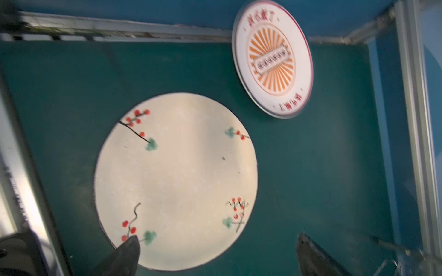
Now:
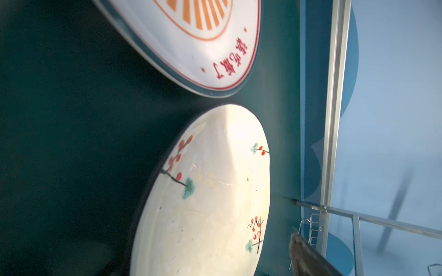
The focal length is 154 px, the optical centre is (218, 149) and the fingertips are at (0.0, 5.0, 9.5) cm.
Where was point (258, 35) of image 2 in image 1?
[311, 90]
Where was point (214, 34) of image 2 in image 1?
[282, 92]
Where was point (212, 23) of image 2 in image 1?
[281, 88]
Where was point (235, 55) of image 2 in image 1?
[293, 101]
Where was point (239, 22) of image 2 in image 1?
[297, 86]
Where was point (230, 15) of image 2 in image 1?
[294, 85]
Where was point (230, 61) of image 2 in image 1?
[290, 104]
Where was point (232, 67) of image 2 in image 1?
[290, 106]
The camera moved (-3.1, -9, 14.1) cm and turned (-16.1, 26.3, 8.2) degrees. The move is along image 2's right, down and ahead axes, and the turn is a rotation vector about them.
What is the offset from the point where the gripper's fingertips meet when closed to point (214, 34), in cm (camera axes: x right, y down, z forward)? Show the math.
Match in image 1: (282, 92)
Lens distortion: small, but non-square pixels can throw off triangulation
Depth by eye ≈ 11.8 cm
Right of the camera ≈ -0.3 cm
Down from the camera ≈ -8.3 cm
Offset = (right, down, depth) − fingertips = (-0.3, -8.3, 11.8) − (0.0, 5.0, 9.5) = (-0.3, -13.3, 2.3) cm
Would closing now pinch that exact spot? no
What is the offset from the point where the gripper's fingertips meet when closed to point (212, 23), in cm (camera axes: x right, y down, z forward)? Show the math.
Match in image 1: (281, 88)
Lens distortion: small, but non-square pixels can throw off triangulation
Depth by eye ≈ 11.5 cm
Right of the camera ≈ -0.4 cm
Down from the camera ≈ -8.8 cm
Offset = (right, down, depth) − fingertips = (-0.4, -8.8, 11.5) − (0.0, 5.0, 9.5) = (-0.4, -13.8, 2.0) cm
Would closing now pinch that exact spot? no
